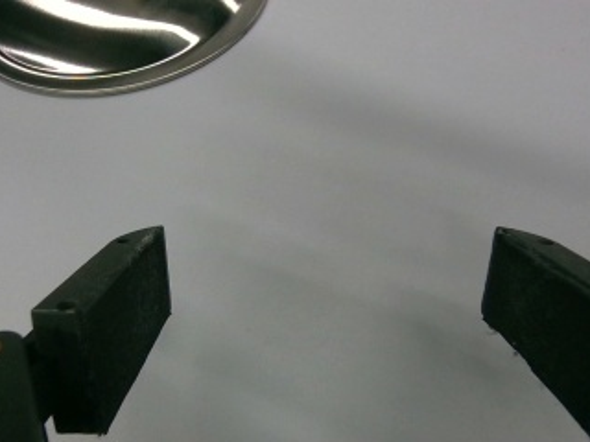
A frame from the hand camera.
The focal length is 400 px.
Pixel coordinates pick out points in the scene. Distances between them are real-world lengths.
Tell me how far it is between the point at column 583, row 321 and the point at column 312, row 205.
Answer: 8.2cm
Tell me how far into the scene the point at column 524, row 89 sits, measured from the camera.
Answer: 15.6cm
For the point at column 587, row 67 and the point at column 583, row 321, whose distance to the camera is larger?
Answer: the point at column 587, row 67
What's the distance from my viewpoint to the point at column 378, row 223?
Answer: 12.9cm
